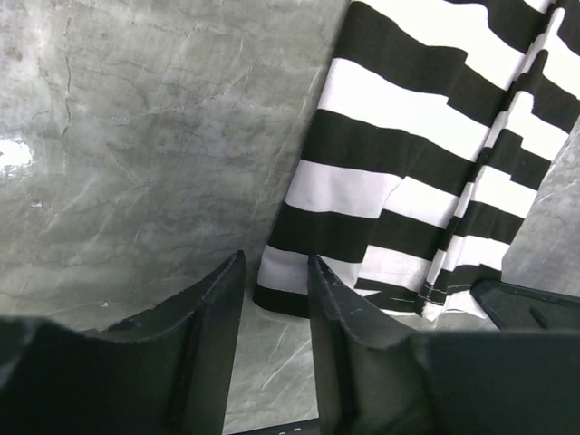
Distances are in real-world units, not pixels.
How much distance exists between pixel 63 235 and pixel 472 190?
0.604 feet

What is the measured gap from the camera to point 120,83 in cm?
10.9

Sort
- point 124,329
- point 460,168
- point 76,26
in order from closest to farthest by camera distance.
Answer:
point 124,329 → point 76,26 → point 460,168

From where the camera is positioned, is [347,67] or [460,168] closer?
[347,67]

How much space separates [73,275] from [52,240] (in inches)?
0.58

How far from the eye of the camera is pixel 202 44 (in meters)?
0.116

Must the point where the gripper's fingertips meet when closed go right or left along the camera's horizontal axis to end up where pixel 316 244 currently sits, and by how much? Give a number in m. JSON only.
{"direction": "right", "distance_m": 0.018}

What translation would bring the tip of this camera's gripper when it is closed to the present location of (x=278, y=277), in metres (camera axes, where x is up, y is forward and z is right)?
(-0.008, 0.010, 0.001)

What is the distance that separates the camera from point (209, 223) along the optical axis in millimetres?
140

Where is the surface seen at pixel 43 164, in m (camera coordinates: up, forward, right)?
(0.017, 0.107, -0.075)

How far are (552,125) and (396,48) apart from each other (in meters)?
0.128

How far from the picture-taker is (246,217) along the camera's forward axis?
0.146 meters

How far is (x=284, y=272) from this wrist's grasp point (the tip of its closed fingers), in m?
0.012

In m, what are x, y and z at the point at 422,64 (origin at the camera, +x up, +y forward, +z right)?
(0.065, 0.148, 0.056)

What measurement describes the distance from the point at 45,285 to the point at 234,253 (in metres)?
0.068

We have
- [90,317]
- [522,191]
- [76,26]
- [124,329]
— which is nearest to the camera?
[124,329]

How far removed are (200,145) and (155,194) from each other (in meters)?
0.024

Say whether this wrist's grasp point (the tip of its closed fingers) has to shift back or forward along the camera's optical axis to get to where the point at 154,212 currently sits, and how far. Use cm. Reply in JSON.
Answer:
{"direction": "back", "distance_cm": 2.1}

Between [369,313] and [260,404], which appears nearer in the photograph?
[369,313]

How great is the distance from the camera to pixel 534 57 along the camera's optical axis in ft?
0.567

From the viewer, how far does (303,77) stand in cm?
13.5

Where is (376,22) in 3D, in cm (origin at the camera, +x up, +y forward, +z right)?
(7.5, 13.3, 3.3)

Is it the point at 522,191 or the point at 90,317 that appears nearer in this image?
the point at 90,317

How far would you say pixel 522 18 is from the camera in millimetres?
166

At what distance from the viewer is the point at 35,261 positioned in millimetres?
116

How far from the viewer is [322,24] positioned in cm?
13.1

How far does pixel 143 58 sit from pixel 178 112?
0.75 inches
